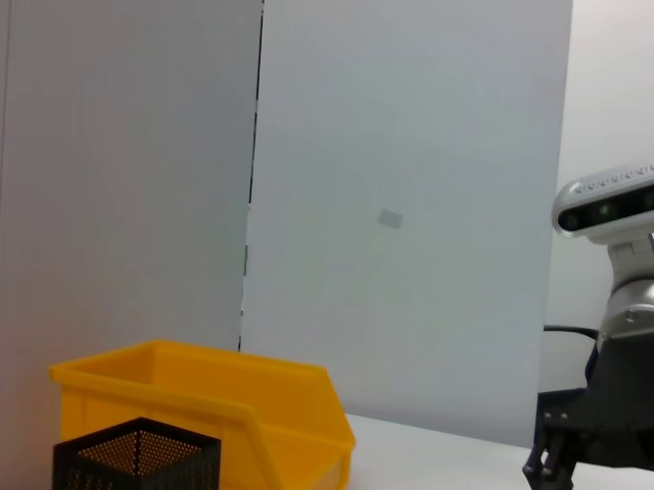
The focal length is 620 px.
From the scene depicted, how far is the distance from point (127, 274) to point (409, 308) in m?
0.368

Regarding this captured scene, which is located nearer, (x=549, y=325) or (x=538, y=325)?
(x=538, y=325)

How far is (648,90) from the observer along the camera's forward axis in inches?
90.64

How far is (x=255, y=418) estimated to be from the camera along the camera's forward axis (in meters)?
0.427

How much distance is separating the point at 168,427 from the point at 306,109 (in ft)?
1.749

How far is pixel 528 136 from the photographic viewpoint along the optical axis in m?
0.779

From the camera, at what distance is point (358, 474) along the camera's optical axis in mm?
628

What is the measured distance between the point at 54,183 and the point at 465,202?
0.489m

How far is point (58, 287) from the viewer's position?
551mm

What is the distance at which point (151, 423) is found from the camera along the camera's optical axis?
1.382ft

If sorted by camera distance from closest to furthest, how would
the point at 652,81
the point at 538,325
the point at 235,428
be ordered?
the point at 235,428, the point at 538,325, the point at 652,81

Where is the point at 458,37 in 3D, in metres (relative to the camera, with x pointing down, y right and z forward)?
(-0.267, 0.175, 0.794)

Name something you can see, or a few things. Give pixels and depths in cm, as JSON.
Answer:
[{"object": "pen holder", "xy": [137, 458], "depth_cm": 42.5}, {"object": "trash can", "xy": [204, 398], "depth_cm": 44.4}]

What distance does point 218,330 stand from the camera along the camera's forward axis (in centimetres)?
81.4

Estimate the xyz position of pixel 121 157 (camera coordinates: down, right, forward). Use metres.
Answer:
(-0.088, -0.195, 0.614)

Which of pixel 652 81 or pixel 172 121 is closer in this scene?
pixel 172 121

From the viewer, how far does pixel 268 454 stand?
16.79 inches

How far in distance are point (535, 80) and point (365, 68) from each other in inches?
8.44
